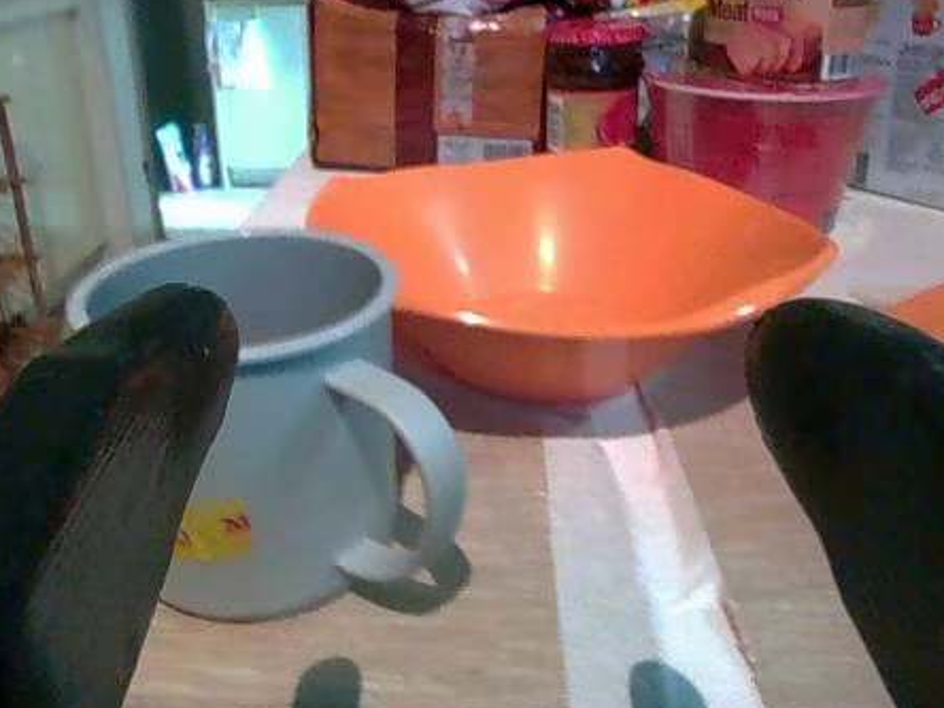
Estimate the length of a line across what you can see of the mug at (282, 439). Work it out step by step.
Physical size ~ 10.9 cm
Edge pixels: (210, 235), (337, 596)
Size in the image = sqrt((337 - 210)**2 + (596 - 235)**2) = 383 px
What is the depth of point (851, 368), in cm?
8.4
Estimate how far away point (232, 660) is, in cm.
21.3
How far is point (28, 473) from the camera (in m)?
0.06
